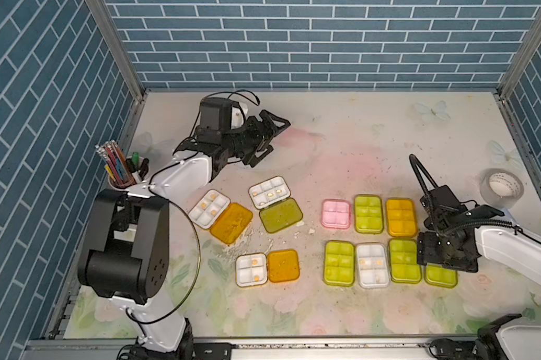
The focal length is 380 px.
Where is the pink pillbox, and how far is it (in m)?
(334, 214), 0.949 m
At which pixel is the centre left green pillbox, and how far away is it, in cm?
(278, 210), 97.2 cm
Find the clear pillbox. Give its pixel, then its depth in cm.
(371, 259), 88.0 cm
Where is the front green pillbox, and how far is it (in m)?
(339, 255), 0.882 m
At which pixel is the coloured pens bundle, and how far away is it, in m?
(124, 171), 0.896 m
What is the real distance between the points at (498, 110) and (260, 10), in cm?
78.9
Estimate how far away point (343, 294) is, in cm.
84.5
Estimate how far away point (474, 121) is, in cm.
118.7
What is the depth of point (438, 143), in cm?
110.7
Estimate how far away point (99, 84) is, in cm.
106.2
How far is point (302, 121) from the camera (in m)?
1.16
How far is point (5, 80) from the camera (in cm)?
72.4
